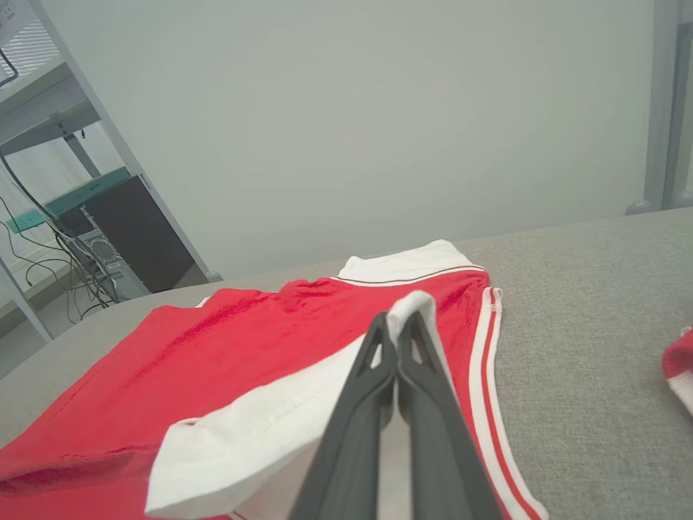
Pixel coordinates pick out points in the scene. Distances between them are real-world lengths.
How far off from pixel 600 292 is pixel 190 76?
0.653m

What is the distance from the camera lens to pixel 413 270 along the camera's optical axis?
0.346 m

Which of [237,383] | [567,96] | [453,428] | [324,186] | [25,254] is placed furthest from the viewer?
[25,254]

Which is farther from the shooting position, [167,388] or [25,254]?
[25,254]

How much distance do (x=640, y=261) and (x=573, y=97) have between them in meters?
0.345

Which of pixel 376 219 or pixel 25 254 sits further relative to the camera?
pixel 25 254

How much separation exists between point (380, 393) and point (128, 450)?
26.1 centimetres

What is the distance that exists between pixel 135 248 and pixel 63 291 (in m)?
0.489

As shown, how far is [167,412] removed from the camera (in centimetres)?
29.3

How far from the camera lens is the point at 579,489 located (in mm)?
143

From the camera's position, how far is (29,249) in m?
1.499

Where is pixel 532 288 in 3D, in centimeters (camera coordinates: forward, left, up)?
(26.2, -14.5, -2.3)

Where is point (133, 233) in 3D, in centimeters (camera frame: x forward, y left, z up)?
(123.6, 68.6, 8.6)

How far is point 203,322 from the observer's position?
14.89 inches

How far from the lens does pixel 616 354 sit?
18.6cm

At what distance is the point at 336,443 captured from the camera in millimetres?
63

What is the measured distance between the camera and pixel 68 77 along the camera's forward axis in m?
0.725

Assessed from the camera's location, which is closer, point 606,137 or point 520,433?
point 520,433

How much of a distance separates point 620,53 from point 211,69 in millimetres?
605

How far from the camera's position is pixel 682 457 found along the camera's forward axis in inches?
5.31

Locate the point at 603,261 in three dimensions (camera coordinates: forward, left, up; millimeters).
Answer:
(260, -206, -1)

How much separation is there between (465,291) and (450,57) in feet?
1.285

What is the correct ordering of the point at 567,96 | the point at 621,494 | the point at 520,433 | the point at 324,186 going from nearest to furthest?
1. the point at 621,494
2. the point at 520,433
3. the point at 567,96
4. the point at 324,186
